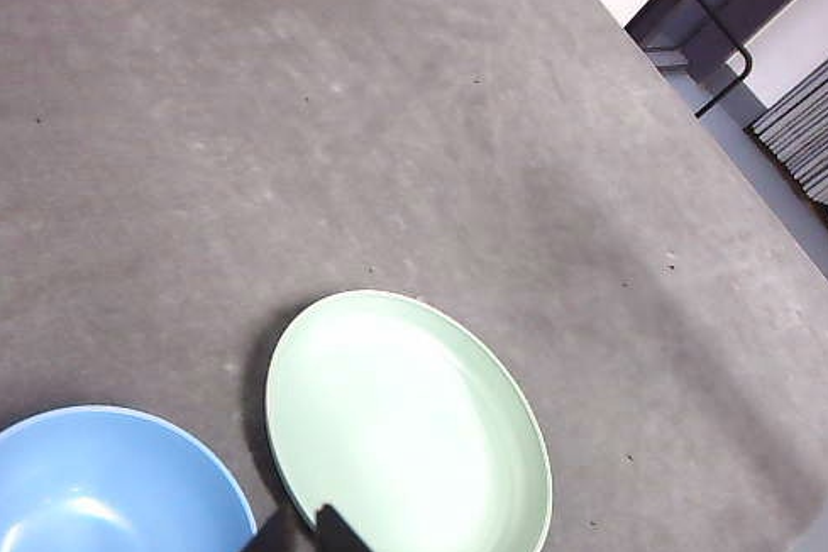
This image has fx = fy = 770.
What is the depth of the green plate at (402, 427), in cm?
46.5
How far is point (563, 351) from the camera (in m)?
0.60
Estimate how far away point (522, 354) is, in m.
0.58
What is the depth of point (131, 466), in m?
0.37
